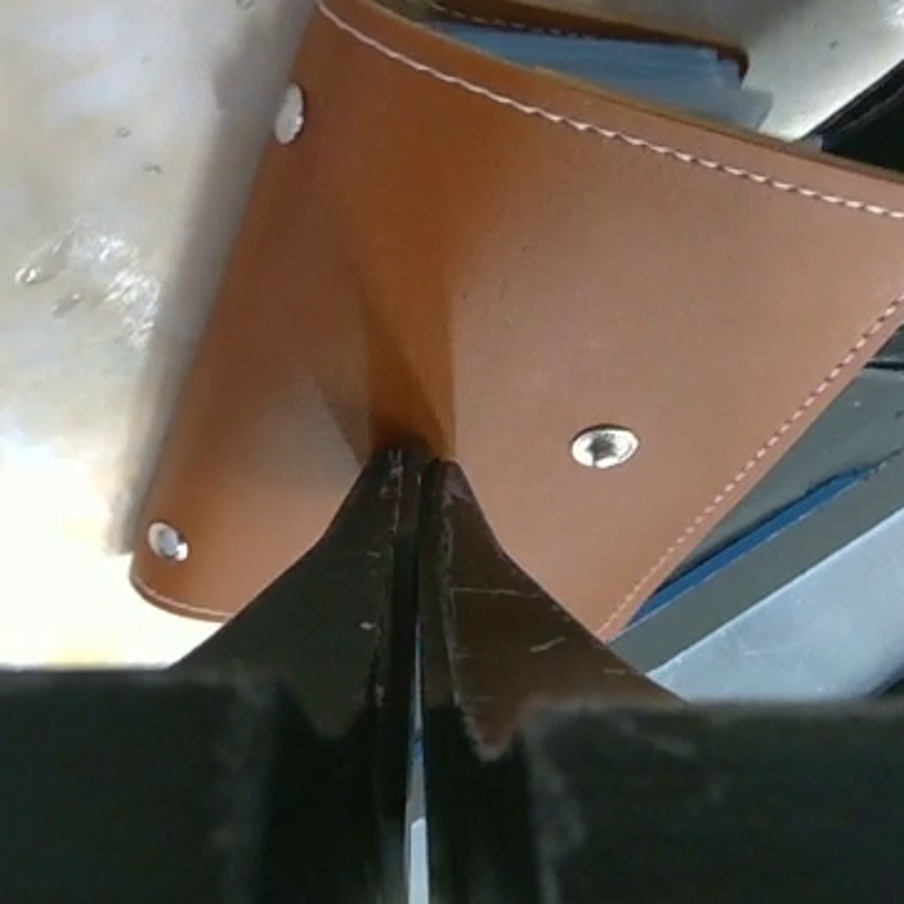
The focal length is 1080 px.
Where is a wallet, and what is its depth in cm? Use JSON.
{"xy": [569, 287], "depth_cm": 12.4}
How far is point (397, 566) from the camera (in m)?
0.102
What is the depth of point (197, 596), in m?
0.167
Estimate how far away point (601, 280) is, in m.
0.123
